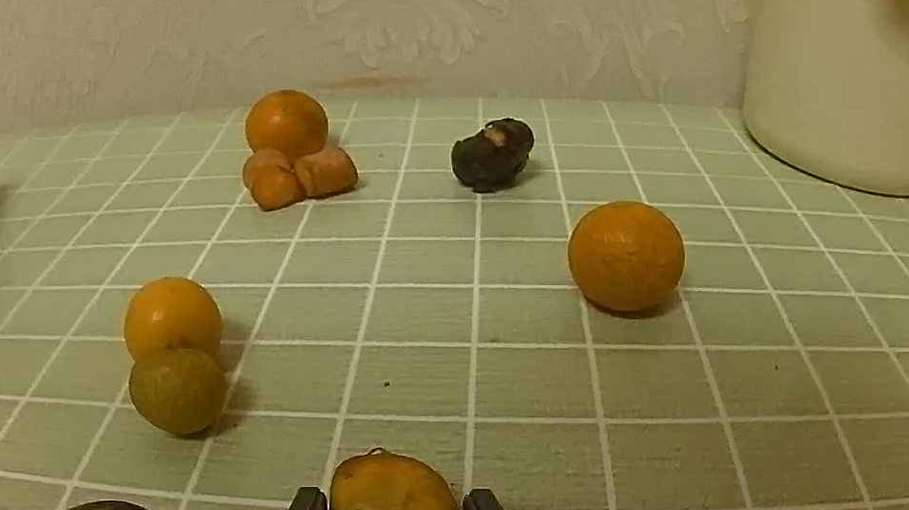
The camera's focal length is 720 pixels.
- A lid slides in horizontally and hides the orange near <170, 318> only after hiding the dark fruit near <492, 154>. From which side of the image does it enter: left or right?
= right
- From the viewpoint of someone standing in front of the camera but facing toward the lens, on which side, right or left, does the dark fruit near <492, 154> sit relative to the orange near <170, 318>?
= left
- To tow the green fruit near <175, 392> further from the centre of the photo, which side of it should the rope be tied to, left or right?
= left
